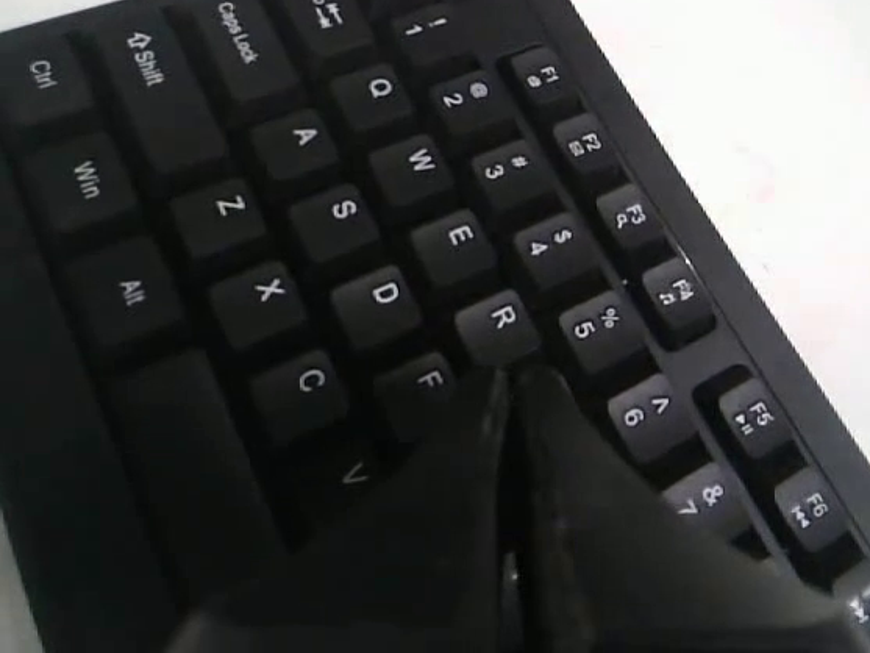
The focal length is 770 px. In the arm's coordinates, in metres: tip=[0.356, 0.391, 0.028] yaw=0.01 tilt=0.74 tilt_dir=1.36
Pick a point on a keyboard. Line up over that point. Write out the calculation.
Keyboard: at (320, 183)
Spot straight below the gripper: (481, 472)
Gap right in the image ≈ -0.033 m
Gap up in the image ≈ 0.055 m
Image right, in the arm's axes = (cos(yaw), sin(yaw)) = (cos(0.01), sin(0.01)) = (1.000, 0.010)
Image up, in the arm's axes = (-sin(yaw), cos(yaw)) = (-0.010, 1.000)
Move = gap right × image right + gap up × image up = -0.033 × (1.000, 0.010) + 0.055 × (-0.010, 1.000) = (-0.034, 0.055) m
New position = tip + move = (0.356, 0.391) + (-0.034, 0.055) = (0.322, 0.446) m
Length of the move = √((-0.034)² + 0.055²) = 0.065 m
Lined up to begin with (within 0.02 m)? 0.065 ≥ 0.02, so no
